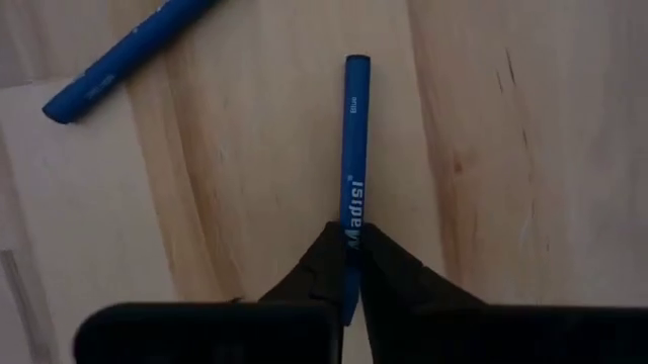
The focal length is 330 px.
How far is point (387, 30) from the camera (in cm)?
10.4
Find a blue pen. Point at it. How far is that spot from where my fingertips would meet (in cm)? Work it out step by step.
Where the fingertips would meet: pixel (356, 242), depth ≈ 11.0 cm
Blue pen: pixel (353, 152), depth ≈ 9.4 cm
Forward = object depth − fingertip depth = 9.4 − 11.0 = -1.6 cm
Right of the fingertips ≈ -0.2 cm
Down from the fingertips ≈ -2.8 cm
Distance = √(forward² + right² + down²) = √((-1.6)² + (-0.2)² + (-2.8)²) = 3.2 cm
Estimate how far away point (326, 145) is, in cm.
10.7
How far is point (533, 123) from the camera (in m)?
0.111
